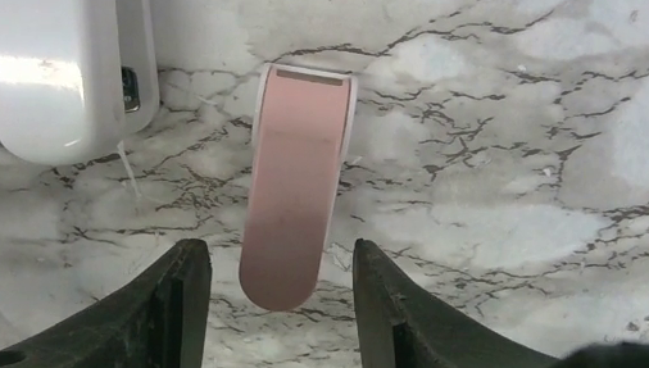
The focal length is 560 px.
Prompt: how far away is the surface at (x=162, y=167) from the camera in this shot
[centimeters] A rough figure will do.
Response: 18 cm.

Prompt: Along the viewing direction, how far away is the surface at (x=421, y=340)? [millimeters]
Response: 81 mm.

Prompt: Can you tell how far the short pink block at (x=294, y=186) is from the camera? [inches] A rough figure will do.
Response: 6 in.

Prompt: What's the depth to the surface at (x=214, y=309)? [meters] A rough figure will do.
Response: 0.20 m.

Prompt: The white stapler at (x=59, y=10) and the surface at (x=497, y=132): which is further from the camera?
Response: The surface at (x=497, y=132).

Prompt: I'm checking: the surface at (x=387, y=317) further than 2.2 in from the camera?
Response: Yes.

